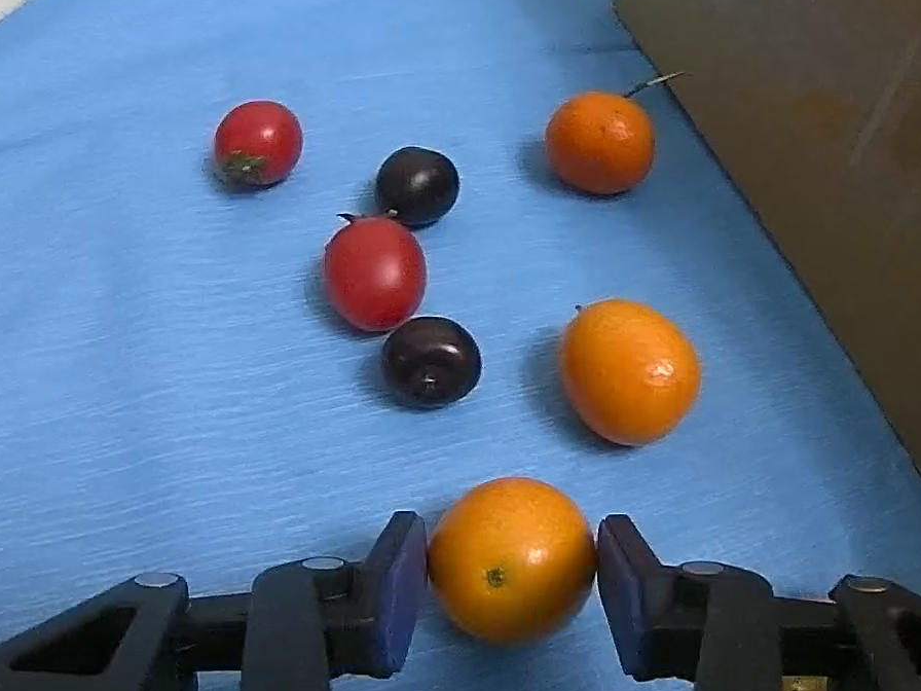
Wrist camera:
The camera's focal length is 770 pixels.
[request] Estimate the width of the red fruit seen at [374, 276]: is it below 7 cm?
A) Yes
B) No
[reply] A
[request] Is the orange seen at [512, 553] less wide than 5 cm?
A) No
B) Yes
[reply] B
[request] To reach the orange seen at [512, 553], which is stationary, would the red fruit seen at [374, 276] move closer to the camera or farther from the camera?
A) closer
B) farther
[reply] A
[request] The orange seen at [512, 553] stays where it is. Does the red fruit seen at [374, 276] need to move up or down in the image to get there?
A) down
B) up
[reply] A
